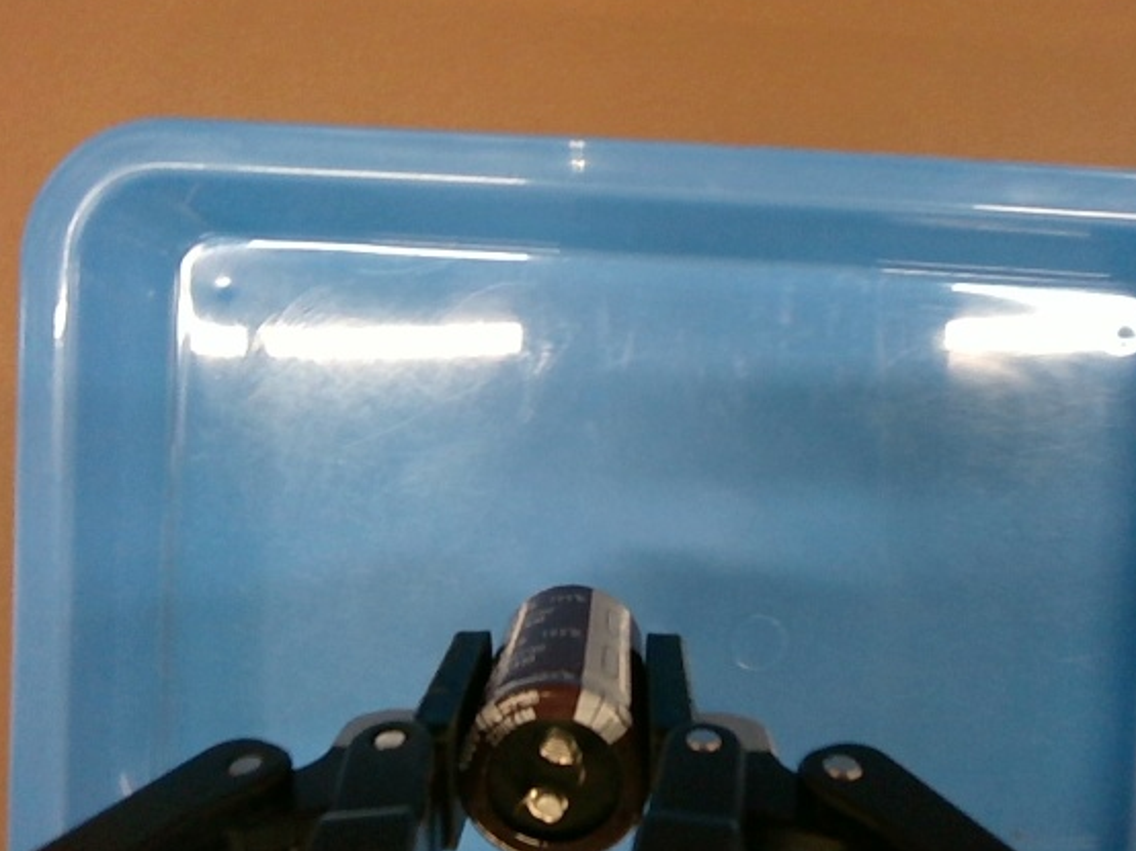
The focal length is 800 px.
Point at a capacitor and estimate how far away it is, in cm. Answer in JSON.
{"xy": [556, 720], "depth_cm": 12.0}
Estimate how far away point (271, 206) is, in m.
0.209
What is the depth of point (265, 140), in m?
0.194
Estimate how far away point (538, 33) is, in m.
0.225
